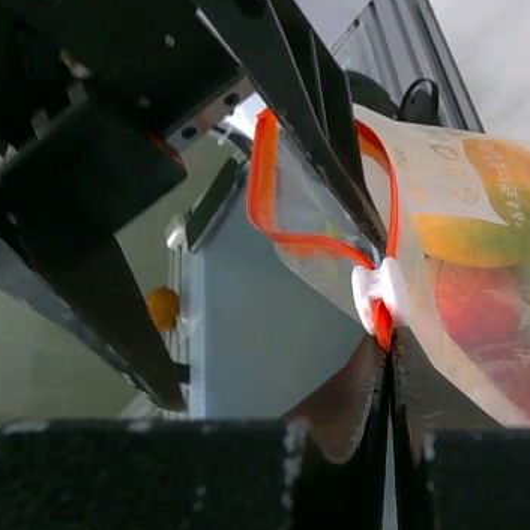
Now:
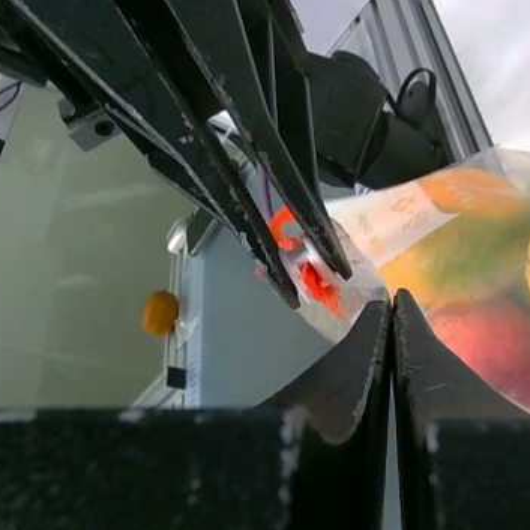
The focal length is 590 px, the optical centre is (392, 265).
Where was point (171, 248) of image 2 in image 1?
[170, 244]
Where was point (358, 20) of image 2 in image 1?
[356, 23]
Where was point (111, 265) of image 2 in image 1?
hidden
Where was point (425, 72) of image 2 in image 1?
[427, 82]
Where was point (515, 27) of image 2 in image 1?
[515, 39]
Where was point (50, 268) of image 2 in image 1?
hidden
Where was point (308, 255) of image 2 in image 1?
moved
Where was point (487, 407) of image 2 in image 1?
on the gripper
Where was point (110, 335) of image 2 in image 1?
hidden
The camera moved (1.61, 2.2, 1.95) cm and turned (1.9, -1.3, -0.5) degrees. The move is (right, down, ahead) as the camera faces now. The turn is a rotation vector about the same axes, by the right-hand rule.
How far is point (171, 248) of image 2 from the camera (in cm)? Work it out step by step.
Match in image 1: (170, 244)
Lens distortion: small
Corrected for the turn = (170, 244) rotated by (-1.9, 1.3, 0.5) degrees = (185, 262)
Parallax in x = 185 - 171 = 14 px
Pixels from centre = 185 - 392 = -207 px
Depth = (focal length * move right - pixels from centre * move ahead) / parallax = (590 * 1.61 - (-207) * 1.95) / 14 = (949.9 - (-403.65)) / 14 = 1353.55 / 14 = 96.7 cm
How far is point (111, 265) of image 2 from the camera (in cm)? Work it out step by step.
Match in image 1: hidden, so can't triangulate
Depth by eye: about 127.4 cm
